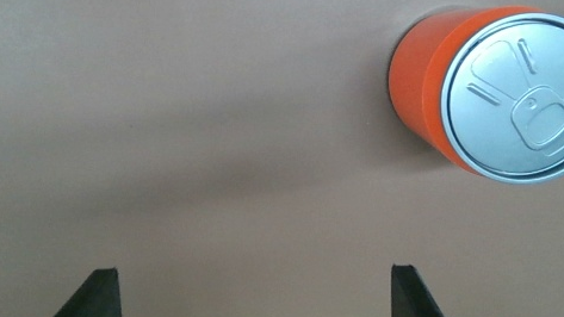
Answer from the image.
Question: Teleop check — nudging the hand 67 centimetres forward, would it still be short of the orange can located at (504, 86)? Write 1 for yes and 0 for no.
Answer: 0

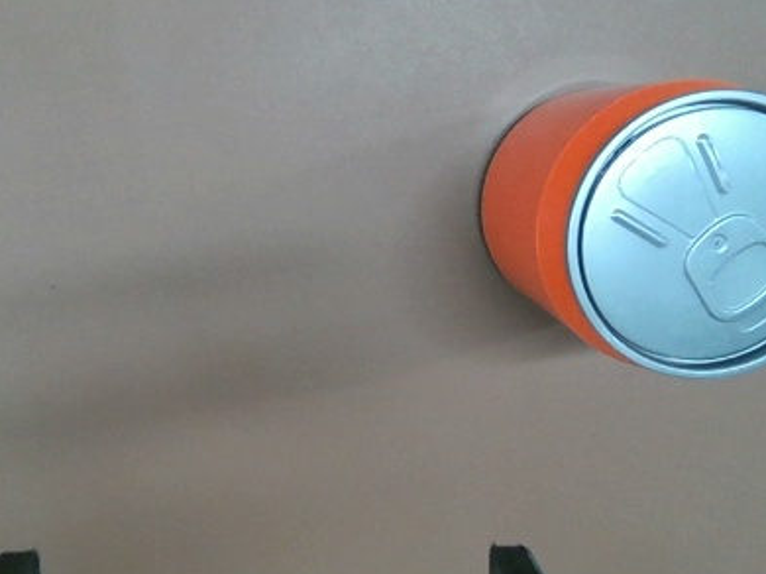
Question: Teleop check — nudging the hand 50 centimetres forward, would it still be short of the orange can located at (676, 219)? Write 1 for yes and 0 for no.
Answer: 0

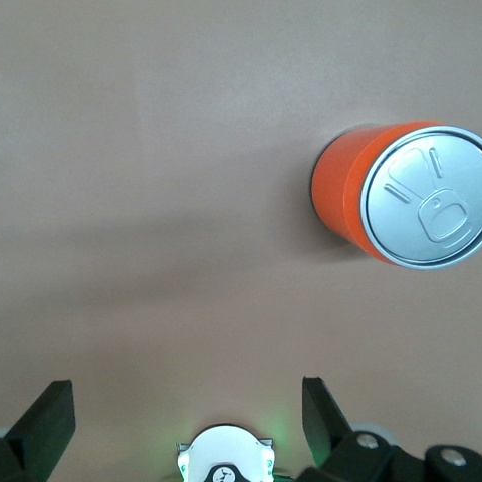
Question: Teleop check — nudging the hand 20 centimetres forward, would it still be short of the orange can located at (414, 191)? Write 1 for yes and 0 for no.
Answer: 1

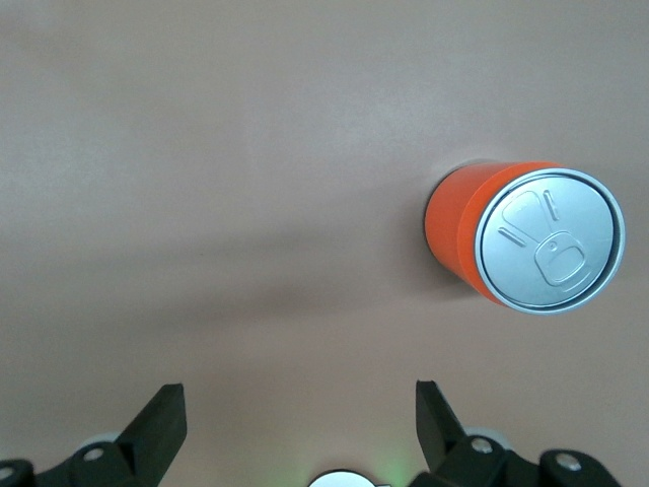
Question: Teleop check — nudging the hand 40 centimetres forward, would it still be short of the orange can located at (530, 232)? Write 1 for yes and 0 for no.
Answer: 0

